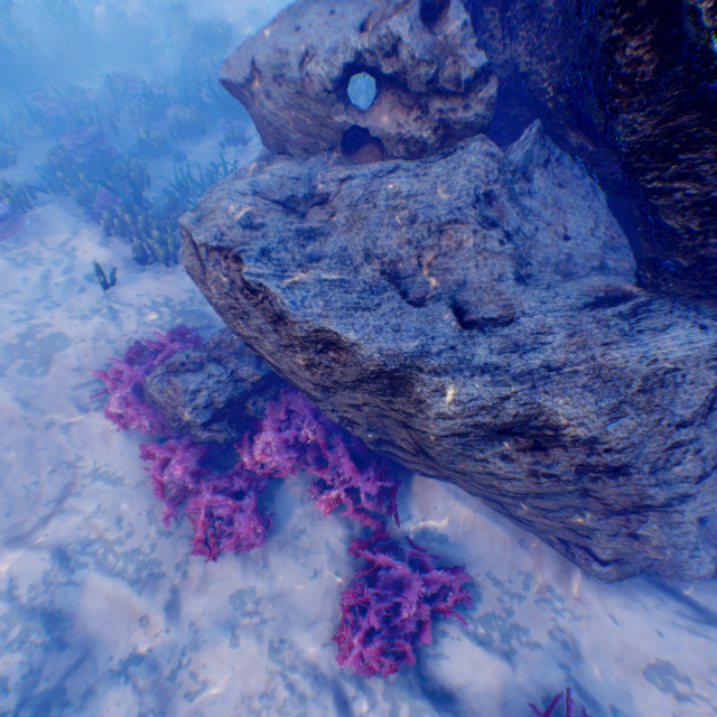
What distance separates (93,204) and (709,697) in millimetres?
14067

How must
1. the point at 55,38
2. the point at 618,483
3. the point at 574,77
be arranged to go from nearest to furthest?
1. the point at 574,77
2. the point at 618,483
3. the point at 55,38

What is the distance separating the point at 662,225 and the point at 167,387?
613 cm

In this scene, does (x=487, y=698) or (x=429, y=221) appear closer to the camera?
(x=429, y=221)

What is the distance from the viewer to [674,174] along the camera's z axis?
251 centimetres

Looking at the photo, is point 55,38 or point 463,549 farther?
point 55,38

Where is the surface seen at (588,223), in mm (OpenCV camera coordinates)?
(3035, -1780, 4727)

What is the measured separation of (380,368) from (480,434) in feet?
4.13

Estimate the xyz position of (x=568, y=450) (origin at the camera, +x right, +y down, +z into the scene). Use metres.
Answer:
(2.14, 0.94, 3.65)

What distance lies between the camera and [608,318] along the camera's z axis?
356 centimetres

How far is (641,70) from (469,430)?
9.81 feet

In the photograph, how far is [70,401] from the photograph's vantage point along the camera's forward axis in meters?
6.54

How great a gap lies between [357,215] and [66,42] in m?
19.8

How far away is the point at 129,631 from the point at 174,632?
2.03ft

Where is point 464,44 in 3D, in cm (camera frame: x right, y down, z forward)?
(114, -340, 388)

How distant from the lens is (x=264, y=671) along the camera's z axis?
4.75 meters

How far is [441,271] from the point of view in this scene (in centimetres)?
398

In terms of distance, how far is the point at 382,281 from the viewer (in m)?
3.95

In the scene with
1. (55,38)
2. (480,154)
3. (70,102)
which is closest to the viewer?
(480,154)

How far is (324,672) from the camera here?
4.74 metres

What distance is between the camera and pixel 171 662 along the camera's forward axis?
15.7ft

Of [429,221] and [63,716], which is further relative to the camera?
[63,716]

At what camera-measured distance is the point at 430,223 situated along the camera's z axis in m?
4.12
